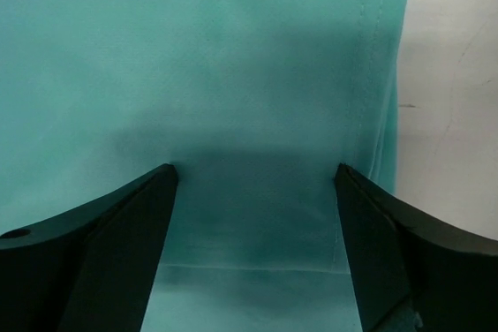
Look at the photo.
Input: Should the hand be moved left or right to match up with the cloth at (230, 61)?
Output: left
Input: gripper pushed 40 millimeters where it points... still short of the cloth at (230, 61)? Answer yes or no.
Output: no
